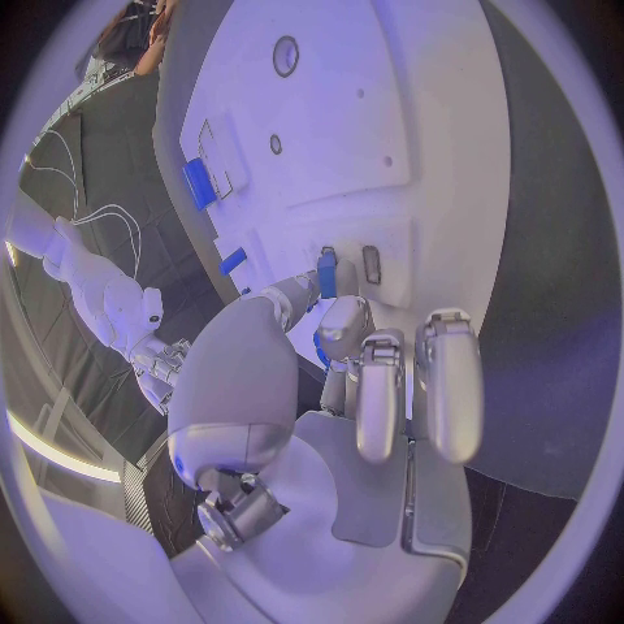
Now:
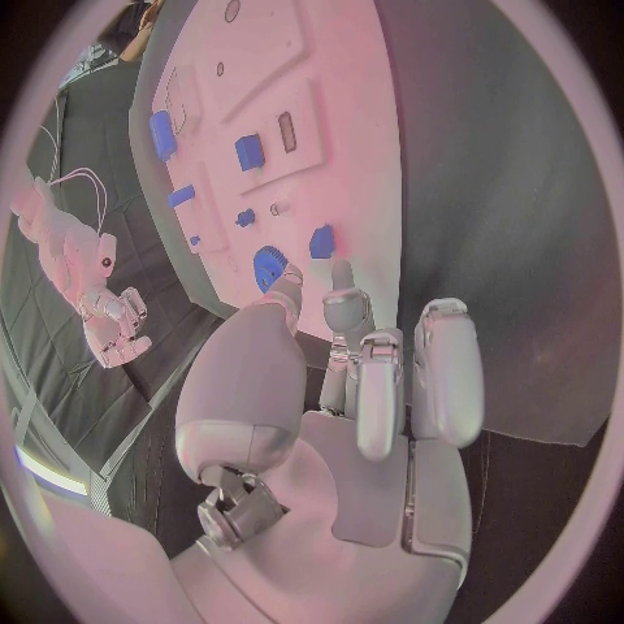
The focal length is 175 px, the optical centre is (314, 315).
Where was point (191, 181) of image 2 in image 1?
[241, 244]
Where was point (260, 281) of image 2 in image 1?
[322, 354]
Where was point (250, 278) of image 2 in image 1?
[306, 336]
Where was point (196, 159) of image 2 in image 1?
[246, 221]
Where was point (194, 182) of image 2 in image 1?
[244, 246]
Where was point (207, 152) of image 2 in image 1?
[260, 223]
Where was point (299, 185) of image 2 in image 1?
[375, 304]
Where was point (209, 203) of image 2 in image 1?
[265, 270]
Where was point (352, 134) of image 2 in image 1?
[441, 291]
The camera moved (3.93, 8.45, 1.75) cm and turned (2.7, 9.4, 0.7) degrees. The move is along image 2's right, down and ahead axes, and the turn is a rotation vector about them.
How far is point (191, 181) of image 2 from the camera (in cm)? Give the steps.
Same point in image 1: (241, 244)
Lens distortion: too large to triangulate
Depth by eye: about 18.5 cm
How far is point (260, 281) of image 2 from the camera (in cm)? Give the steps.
Same point in image 1: (322, 354)
Lens distortion: too large to triangulate
Depth by eye: about 20.7 cm
